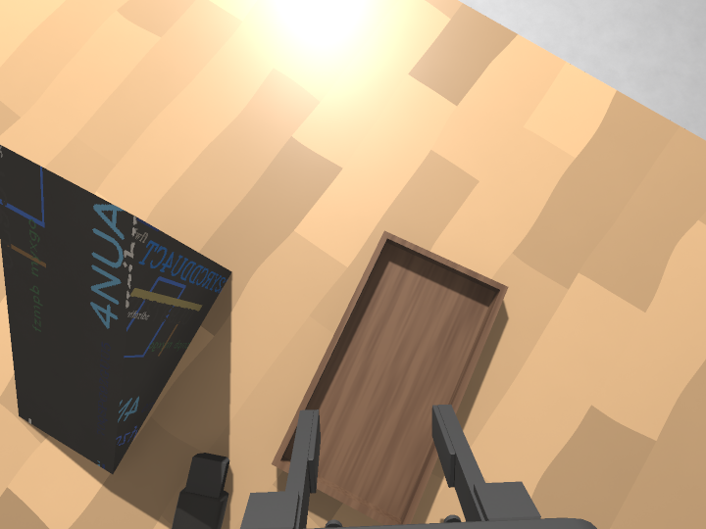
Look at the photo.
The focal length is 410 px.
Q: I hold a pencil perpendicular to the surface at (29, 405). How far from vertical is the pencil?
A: About 40 deg.
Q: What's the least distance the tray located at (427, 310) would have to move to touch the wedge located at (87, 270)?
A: About 0.073 m.
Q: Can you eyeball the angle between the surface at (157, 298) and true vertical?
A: About 0 deg.
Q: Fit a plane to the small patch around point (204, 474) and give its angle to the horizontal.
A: About 0 deg.
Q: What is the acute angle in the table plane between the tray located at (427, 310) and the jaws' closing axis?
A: About 62 deg.
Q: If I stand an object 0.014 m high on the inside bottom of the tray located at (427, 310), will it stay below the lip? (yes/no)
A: No.
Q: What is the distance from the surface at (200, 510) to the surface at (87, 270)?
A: About 0.135 m.
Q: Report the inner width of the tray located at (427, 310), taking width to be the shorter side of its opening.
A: About 0.070 m.
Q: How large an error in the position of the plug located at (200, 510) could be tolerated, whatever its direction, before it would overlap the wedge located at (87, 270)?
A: About 0.037 m.
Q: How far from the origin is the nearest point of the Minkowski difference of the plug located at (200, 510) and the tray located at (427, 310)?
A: About 0.024 m.
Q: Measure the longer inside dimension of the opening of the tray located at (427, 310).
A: About 0.134 m.
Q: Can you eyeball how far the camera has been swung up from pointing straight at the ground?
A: About 12 deg.
